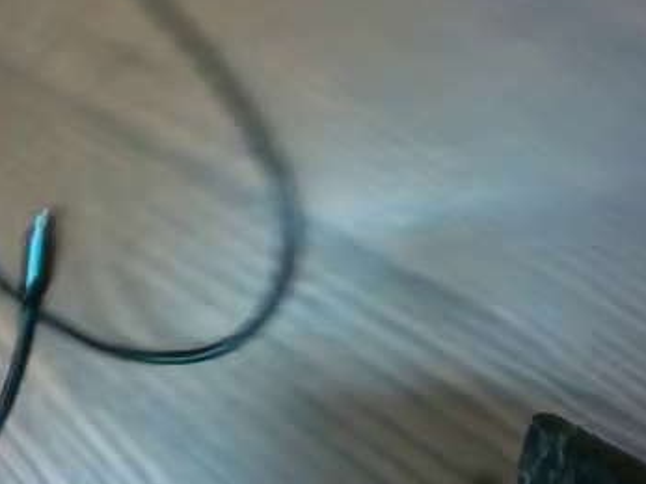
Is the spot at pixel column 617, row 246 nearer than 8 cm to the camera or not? No
